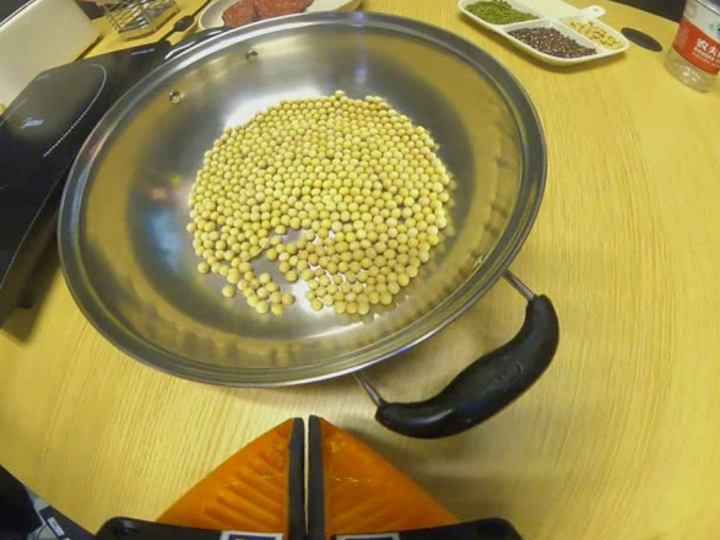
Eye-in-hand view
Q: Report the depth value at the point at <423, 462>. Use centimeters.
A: About 17.6 centimeters.
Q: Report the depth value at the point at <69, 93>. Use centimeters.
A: About 28.2 centimeters.
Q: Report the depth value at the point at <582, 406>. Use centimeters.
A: About 17.6 centimeters.
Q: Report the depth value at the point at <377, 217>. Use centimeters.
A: About 21.9 centimeters.
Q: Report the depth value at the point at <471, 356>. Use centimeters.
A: About 19.9 centimeters.
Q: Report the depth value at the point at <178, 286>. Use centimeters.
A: About 20.2 centimeters.
